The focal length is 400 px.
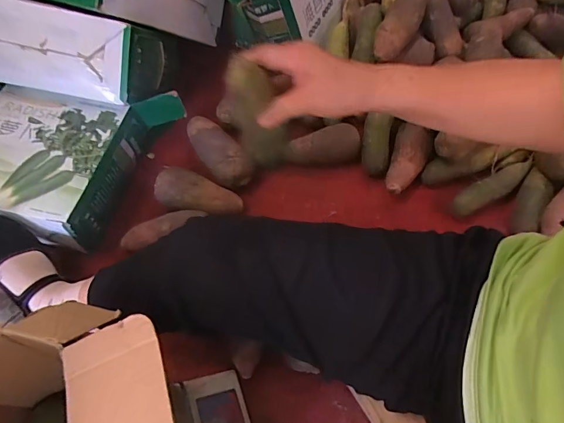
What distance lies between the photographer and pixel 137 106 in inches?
30.36

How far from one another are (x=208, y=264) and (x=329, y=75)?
21.4cm

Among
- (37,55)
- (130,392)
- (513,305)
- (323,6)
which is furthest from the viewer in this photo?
(323,6)

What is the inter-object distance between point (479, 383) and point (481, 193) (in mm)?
550

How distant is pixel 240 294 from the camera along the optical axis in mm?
389

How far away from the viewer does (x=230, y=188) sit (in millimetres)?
787

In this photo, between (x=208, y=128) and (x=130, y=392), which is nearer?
(x=130, y=392)

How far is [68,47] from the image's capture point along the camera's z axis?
68.5 cm

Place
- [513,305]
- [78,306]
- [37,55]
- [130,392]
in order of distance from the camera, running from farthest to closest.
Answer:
[37,55] > [78,306] > [513,305] > [130,392]

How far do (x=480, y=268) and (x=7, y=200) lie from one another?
2.302ft

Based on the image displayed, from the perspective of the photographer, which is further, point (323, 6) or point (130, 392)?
point (323, 6)

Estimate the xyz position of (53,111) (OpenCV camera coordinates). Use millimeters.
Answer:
(-434, -190, 753)

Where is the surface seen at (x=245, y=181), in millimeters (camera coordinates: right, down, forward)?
(-72, -60, 794)

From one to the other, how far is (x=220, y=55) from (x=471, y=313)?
0.82m

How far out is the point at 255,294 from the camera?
0.39m

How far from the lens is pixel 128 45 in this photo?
689 mm

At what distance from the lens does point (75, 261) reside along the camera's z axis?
0.73 m

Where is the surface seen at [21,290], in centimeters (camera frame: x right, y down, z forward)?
(-39.2, 11.9, 60.0)

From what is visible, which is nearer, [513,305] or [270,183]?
[513,305]

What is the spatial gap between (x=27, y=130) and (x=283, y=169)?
0.48 meters

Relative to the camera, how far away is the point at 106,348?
0.995 ft

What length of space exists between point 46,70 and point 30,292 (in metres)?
0.39

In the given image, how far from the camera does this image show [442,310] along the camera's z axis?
0.38m
